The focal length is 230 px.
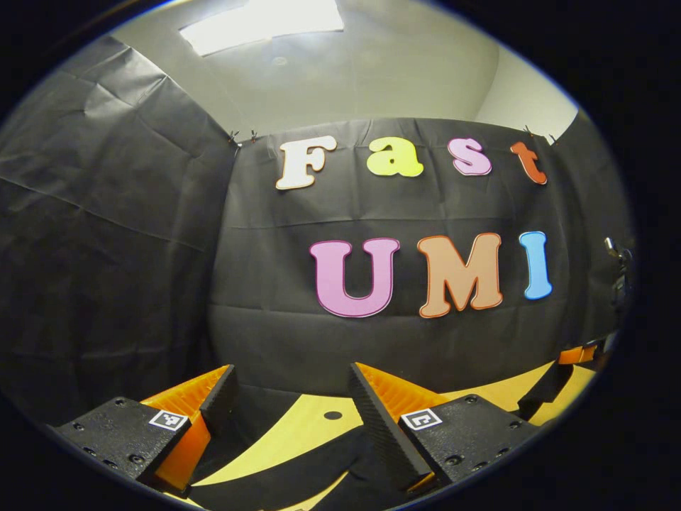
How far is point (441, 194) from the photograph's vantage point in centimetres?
75.5

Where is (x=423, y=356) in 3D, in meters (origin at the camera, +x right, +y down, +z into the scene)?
(0.296, 0.376, 0.652)

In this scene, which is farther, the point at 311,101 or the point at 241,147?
the point at 311,101

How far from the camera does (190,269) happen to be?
2.123 ft

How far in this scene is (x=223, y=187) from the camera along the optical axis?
889 millimetres

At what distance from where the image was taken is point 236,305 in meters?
0.777

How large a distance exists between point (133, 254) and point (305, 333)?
60.7 cm

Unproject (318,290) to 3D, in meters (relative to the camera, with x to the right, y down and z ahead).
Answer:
(-0.074, 0.136, 0.755)

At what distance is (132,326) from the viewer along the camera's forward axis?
35.3 centimetres

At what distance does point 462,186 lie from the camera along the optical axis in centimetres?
74.3

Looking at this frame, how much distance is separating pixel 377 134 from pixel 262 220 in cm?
68.2

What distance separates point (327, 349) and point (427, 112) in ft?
8.121

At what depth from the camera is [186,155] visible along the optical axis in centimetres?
60.4

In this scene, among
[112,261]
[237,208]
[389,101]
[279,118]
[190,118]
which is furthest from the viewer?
[279,118]

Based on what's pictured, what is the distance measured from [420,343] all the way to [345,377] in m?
0.279

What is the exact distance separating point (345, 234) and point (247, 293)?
0.443 meters

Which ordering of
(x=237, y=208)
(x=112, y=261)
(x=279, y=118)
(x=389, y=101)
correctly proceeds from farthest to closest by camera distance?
(x=279, y=118) > (x=389, y=101) > (x=237, y=208) > (x=112, y=261)

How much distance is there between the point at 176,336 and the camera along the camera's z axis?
20.65 inches

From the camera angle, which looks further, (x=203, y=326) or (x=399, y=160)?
(x=399, y=160)

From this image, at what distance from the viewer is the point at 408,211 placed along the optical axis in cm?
76.4

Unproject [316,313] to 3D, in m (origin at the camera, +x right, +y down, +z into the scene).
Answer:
(-0.075, 0.222, 0.732)

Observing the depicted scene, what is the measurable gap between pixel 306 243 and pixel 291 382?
0.581 meters

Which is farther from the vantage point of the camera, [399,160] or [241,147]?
[241,147]
